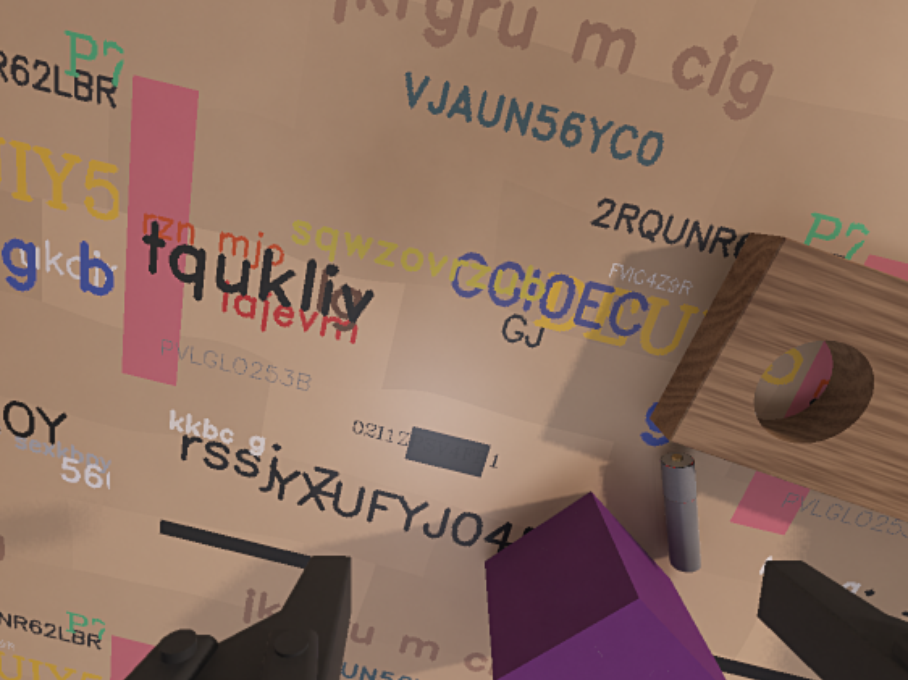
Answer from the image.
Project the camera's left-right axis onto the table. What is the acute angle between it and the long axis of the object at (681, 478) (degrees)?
Roughly 79 degrees
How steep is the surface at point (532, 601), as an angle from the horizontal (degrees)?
Roughly 90 degrees
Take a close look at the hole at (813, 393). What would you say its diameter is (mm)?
Roughly 33 mm
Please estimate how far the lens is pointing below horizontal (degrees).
Roughly 74 degrees
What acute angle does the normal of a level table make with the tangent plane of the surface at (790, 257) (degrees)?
Roughly 90 degrees
